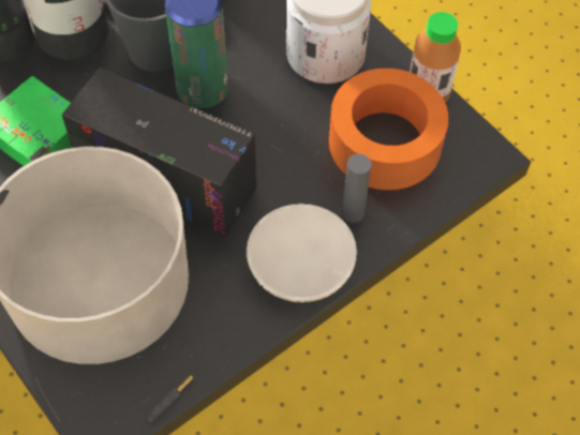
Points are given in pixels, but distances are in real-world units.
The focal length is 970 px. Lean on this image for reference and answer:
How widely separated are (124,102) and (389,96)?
0.269 meters

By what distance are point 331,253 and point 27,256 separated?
28.4 cm

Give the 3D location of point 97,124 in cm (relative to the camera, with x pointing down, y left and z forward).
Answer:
(-8.4, 17.4, 88.5)

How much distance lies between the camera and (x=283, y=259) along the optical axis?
91.8 centimetres

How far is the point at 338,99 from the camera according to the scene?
3.152 ft

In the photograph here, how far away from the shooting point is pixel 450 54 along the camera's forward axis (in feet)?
3.120

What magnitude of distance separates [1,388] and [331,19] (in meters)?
1.139

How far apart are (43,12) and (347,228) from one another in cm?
37.8

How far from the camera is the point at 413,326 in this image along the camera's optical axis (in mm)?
1867

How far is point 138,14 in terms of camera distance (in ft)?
3.401

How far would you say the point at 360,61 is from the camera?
40.36 inches

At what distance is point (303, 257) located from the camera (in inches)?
36.20

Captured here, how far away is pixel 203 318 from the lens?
891 mm

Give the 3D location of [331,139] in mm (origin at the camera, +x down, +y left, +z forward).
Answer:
(-77, -42, 968)

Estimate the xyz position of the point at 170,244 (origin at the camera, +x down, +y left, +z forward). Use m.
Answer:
(0.026, 0.112, 0.925)

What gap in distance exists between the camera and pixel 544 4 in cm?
229.7
